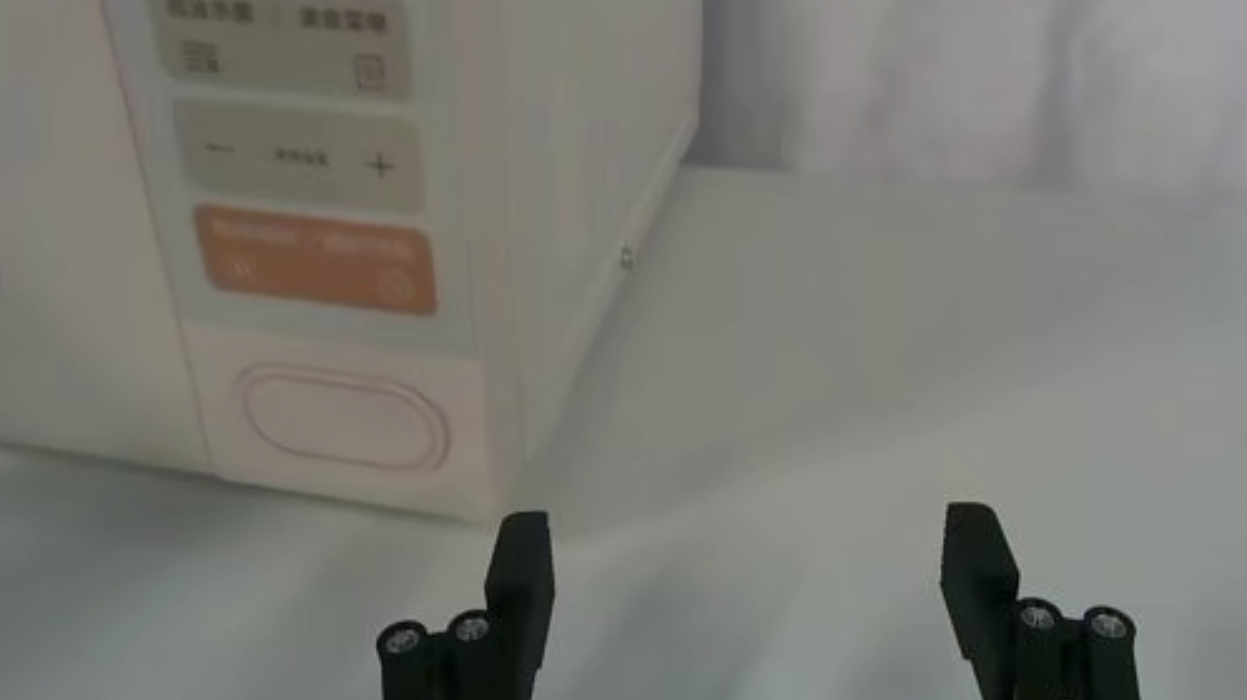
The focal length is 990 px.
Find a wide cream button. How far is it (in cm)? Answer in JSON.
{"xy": [344, 420], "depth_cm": 25.0}
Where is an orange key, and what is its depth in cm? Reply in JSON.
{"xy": [314, 259], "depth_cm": 22.8}
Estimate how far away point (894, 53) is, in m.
0.538
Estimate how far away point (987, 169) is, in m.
0.558
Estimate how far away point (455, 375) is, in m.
0.237
